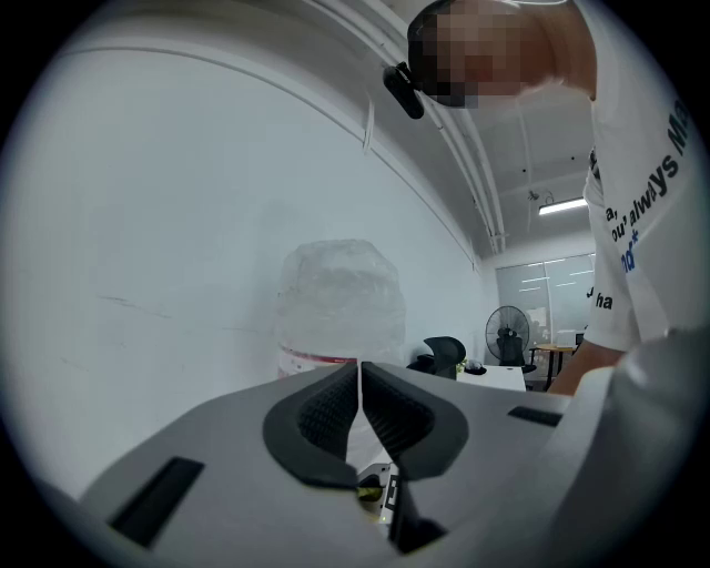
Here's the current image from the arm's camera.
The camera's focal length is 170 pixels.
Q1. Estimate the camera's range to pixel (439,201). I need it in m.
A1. Close to 1.592 metres.

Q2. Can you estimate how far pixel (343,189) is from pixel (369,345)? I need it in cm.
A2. Roughly 60.0 centimetres.

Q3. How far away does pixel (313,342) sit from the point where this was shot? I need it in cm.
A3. About 23.5 centimetres.

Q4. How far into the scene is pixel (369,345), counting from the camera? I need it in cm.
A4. It's roughly 24.9 centimetres from the lens.

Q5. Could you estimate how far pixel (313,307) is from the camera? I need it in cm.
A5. The depth is 23.8 centimetres.

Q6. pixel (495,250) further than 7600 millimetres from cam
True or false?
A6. false

